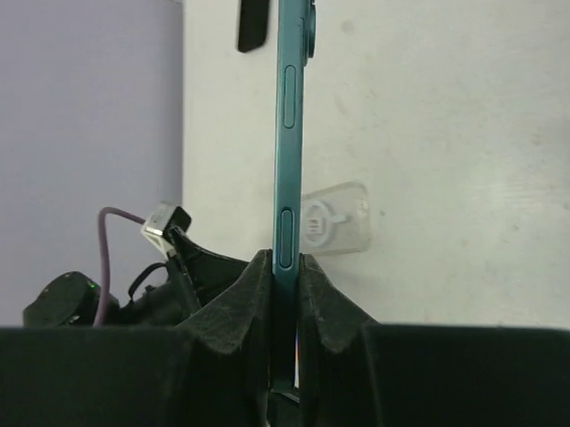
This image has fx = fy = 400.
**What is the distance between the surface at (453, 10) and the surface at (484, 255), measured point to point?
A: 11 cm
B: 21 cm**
B

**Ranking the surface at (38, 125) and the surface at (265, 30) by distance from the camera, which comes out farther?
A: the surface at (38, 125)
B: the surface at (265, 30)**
A

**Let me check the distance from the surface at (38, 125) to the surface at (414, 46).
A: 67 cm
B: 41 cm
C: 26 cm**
A

